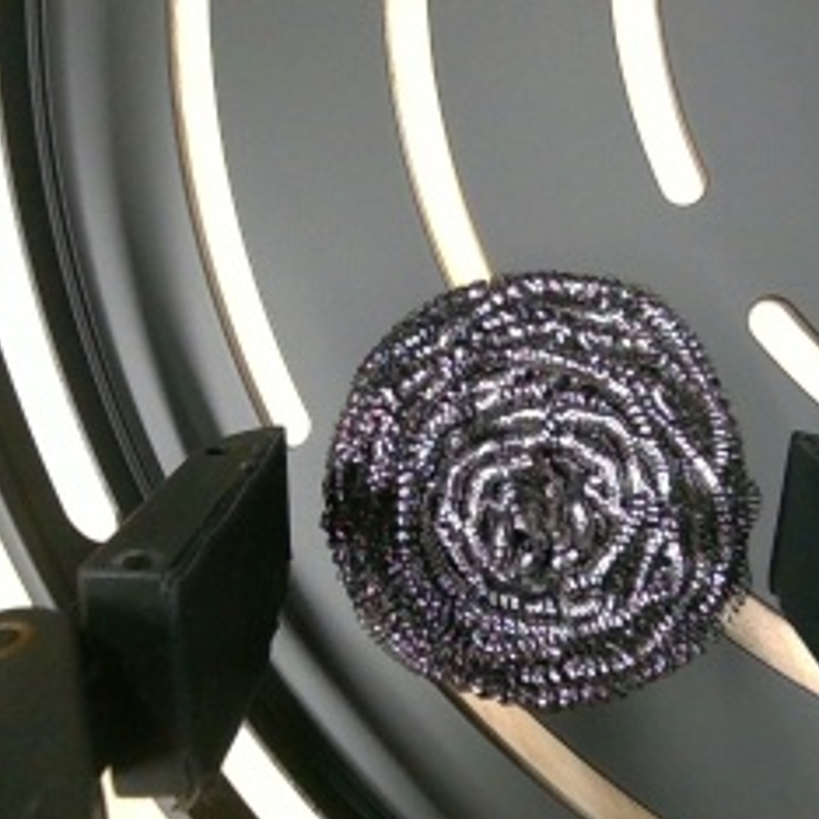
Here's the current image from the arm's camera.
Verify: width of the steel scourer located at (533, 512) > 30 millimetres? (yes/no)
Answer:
Yes.
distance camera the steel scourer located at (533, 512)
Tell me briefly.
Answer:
In this image, the depth of the steel scourer located at (533, 512) is roughly 0.095 metres.
